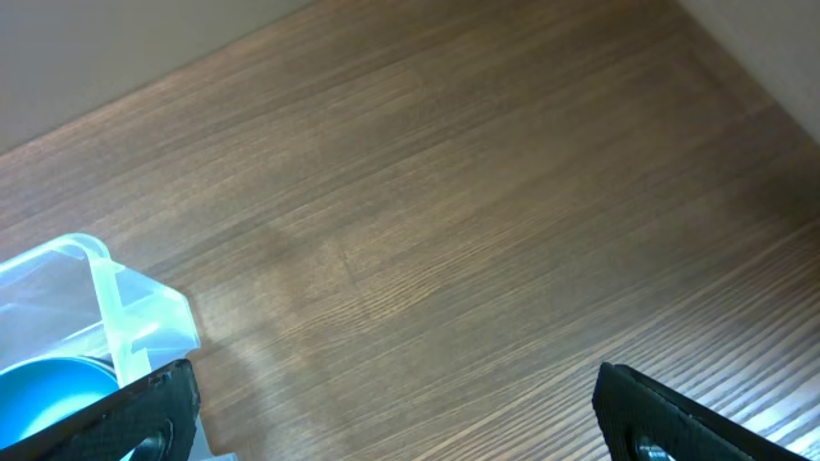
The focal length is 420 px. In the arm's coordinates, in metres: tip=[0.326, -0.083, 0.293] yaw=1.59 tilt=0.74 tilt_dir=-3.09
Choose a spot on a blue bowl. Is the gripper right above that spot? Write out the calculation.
Blue bowl: at (49, 386)
Going straight down, the gripper lands at: (418, 366)
Offset right in the picture ≈ -0.312 m
Offset up in the picture ≈ -0.017 m
Picture right, in the arm's axes = (cos(yaw), sin(yaw)) = (cos(1.59), sin(1.59)) = (-0.019, 1.000)
Picture up, in the arm's axes = (-sin(yaw), cos(yaw)) = (-1.000, -0.019)
Move = offset right × picture right + offset up × picture up = -0.312 × (-0.019, 1.000) + (-0.017) × (-1.000, -0.019) = (0.023, -0.312) m
New position = tip + move = (0.326, -0.083) + (0.023, -0.312) = (0.349, -0.395) m
Length of the move = √(0.023² + (-0.312)²) = 0.313 m
Lined up (within 0.02 m)? 0.313 ≥ 0.02, so no
